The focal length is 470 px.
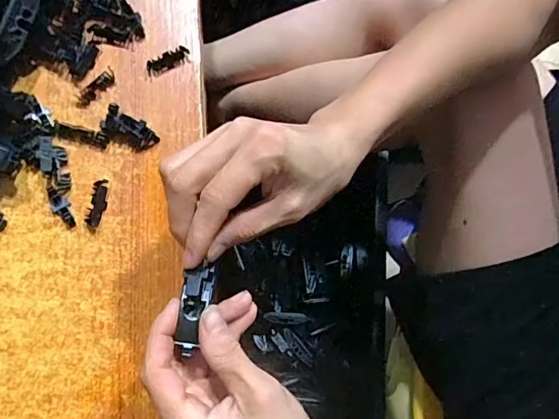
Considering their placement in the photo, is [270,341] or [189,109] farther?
[270,341]

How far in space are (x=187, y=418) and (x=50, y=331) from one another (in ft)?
0.517

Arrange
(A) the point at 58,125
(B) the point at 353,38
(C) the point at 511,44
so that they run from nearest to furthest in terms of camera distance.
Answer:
(C) the point at 511,44
(A) the point at 58,125
(B) the point at 353,38

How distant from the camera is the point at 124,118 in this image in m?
0.353

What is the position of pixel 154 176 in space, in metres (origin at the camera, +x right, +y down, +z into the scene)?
(-0.096, -0.026, 0.354)

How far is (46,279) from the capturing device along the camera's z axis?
1.096 ft

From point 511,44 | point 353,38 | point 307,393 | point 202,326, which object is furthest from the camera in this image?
point 307,393

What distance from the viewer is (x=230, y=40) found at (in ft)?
1.830

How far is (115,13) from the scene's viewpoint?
371mm

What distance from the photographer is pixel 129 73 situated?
36.9 cm

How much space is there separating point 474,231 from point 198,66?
261 millimetres

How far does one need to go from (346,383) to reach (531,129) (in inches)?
18.66

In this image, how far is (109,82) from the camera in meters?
0.366

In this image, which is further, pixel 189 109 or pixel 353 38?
pixel 353 38

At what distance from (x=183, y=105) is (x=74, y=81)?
88 millimetres

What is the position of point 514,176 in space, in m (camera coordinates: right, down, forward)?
(0.182, -0.025, 0.372)

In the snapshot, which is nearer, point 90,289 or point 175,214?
point 175,214

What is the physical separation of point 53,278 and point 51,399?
84 mm

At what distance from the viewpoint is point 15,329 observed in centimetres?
32.5

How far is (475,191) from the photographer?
1.257 feet

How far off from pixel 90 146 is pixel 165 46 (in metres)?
0.100

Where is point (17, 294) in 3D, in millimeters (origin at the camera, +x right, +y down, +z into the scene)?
(-190, 62, 330)

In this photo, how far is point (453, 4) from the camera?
322 millimetres
